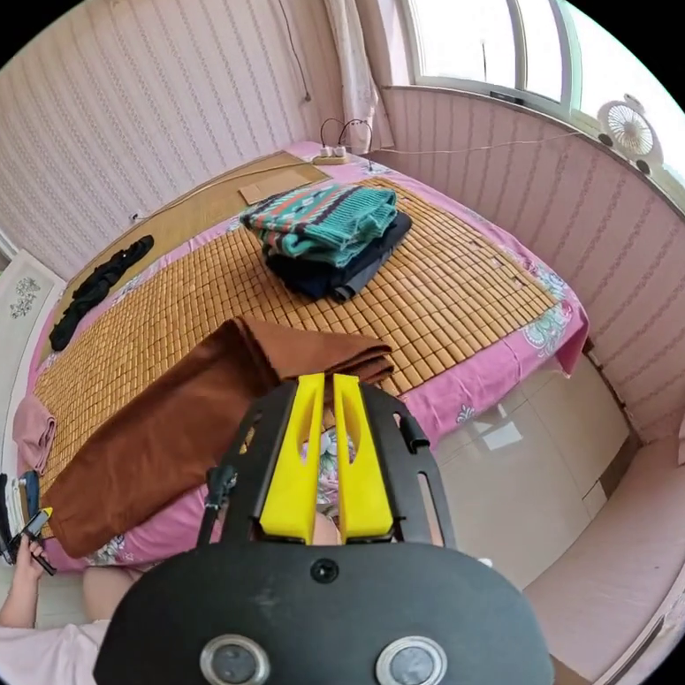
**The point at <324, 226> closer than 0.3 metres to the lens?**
No

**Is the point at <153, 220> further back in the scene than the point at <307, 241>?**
Yes

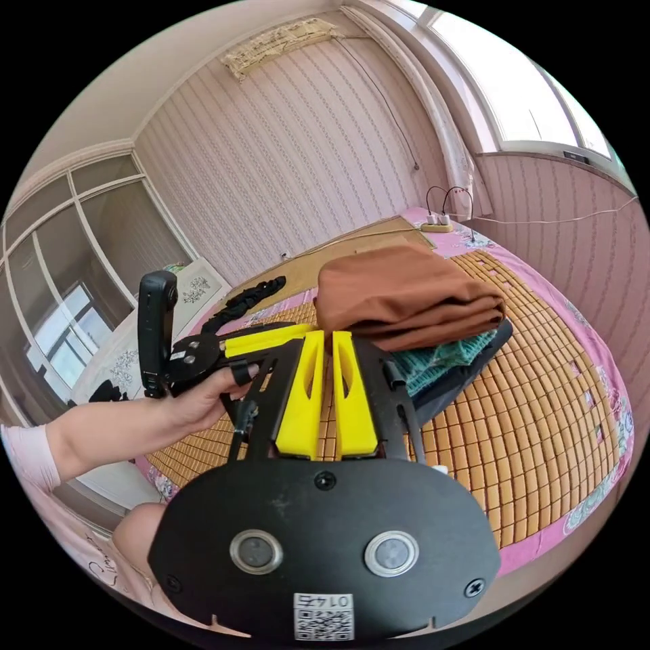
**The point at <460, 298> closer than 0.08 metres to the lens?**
No

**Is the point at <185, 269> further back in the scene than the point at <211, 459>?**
Yes

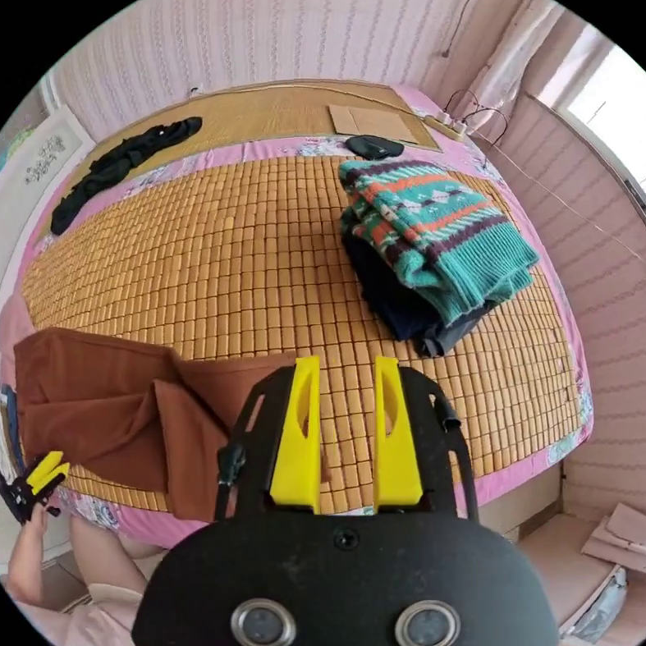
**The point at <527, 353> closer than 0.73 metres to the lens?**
Yes

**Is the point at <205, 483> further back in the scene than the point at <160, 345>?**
No

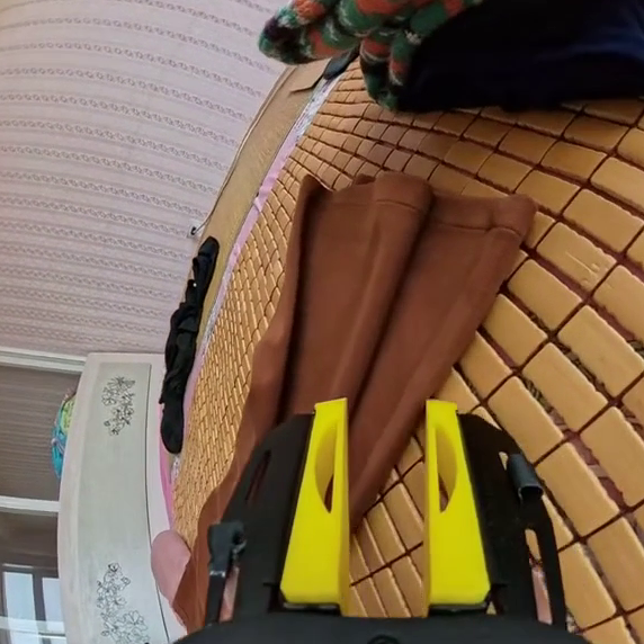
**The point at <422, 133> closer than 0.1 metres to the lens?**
No

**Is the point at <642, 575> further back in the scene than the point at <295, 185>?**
No

